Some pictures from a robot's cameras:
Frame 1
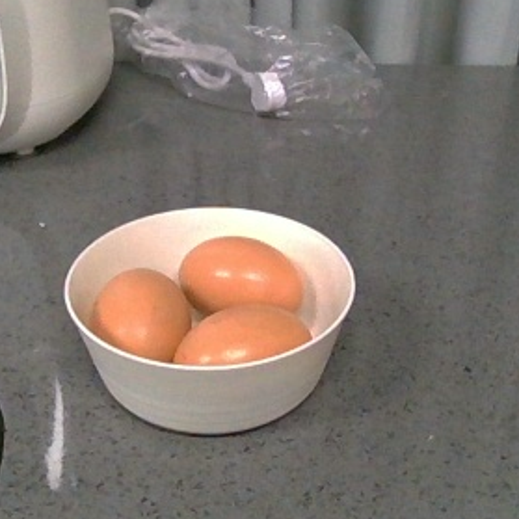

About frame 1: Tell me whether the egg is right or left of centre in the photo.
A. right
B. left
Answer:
B
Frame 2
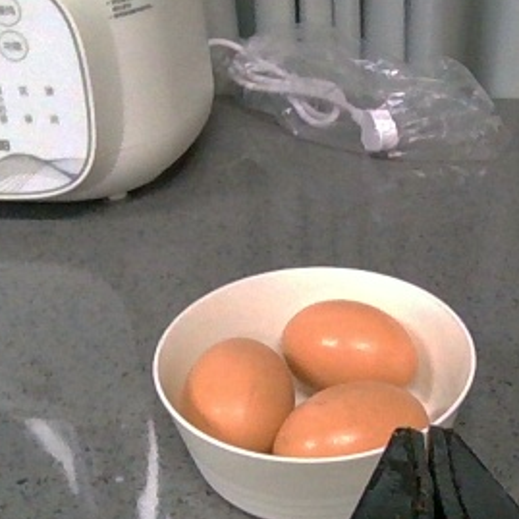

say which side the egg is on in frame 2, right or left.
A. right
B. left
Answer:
A
